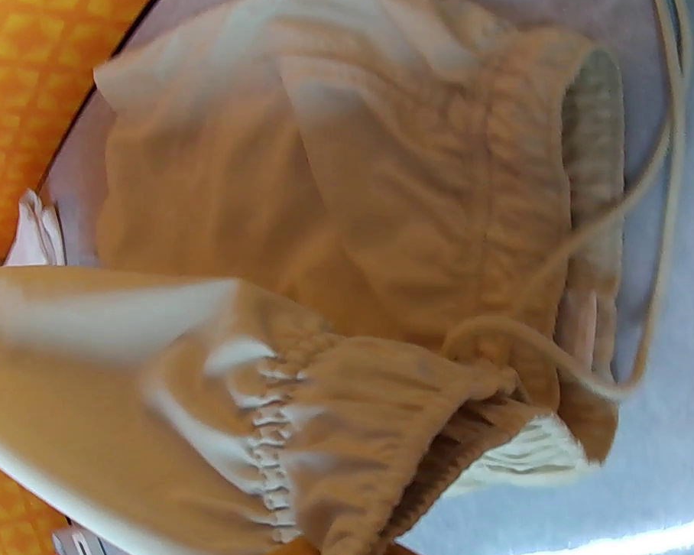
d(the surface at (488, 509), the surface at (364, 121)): 20 centimetres
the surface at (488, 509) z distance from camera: 22 centimetres
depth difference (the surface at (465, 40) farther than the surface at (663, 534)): 5 centimetres
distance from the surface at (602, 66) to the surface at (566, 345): 12 centimetres
